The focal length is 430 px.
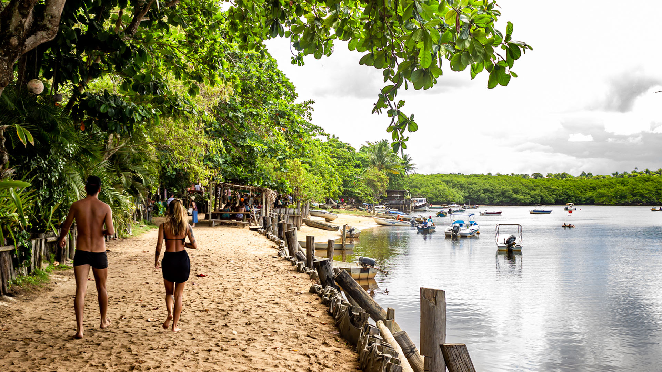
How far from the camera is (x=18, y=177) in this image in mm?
6770

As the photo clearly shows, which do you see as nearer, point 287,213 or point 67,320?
point 67,320

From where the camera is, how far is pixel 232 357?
14.0ft

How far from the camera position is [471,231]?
39219 millimetres

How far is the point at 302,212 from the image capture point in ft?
127

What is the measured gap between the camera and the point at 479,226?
55.4 meters

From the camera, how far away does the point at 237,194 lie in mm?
28312

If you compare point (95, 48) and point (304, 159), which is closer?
point (95, 48)

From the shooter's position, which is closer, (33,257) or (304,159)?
(33,257)

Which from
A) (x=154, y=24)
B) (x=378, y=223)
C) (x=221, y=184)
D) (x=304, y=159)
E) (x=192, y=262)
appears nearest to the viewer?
(x=154, y=24)

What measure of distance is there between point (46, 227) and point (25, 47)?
5166mm

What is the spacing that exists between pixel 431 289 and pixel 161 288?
15.4 ft

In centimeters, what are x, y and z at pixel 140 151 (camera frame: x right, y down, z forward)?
(-582, -107, 1319)

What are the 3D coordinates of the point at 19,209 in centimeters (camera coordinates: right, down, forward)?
(-347, 26, 483)

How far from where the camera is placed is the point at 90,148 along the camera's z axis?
815cm

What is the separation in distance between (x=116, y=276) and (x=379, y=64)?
7.34 metres

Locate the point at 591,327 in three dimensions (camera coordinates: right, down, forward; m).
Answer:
(7.98, 4.34, 13.27)

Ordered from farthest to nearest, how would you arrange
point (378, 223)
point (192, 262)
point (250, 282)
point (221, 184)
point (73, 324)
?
point (378, 223), point (221, 184), point (192, 262), point (250, 282), point (73, 324)

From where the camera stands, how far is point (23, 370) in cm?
366

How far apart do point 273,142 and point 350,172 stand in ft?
121

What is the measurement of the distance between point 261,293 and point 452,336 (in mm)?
6449

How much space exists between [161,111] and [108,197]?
10.8ft

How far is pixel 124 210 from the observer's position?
1020cm
